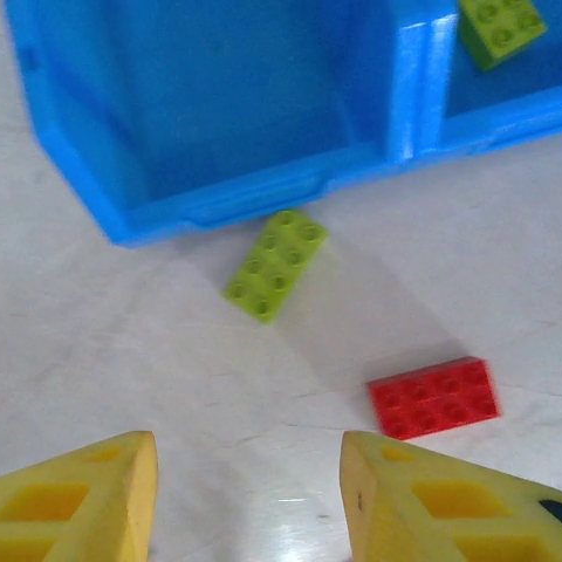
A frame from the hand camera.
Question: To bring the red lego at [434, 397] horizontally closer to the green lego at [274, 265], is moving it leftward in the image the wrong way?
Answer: No

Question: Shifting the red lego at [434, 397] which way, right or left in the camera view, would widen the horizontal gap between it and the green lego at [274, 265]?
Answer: Right

